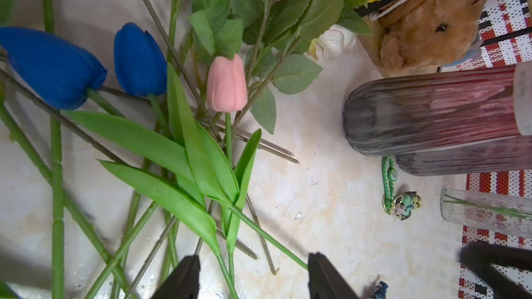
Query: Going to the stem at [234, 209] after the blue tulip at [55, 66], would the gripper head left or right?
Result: Right.
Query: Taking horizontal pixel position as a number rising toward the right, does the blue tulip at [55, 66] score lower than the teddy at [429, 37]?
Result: Yes.
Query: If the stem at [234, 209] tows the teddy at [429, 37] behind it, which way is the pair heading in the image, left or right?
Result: Left.
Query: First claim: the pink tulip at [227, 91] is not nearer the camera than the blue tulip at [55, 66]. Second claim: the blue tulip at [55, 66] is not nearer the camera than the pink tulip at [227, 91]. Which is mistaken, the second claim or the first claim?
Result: The second claim.
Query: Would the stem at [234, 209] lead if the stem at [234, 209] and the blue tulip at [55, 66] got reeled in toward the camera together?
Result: No.
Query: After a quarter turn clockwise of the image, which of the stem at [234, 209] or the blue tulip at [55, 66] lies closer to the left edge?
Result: The stem.
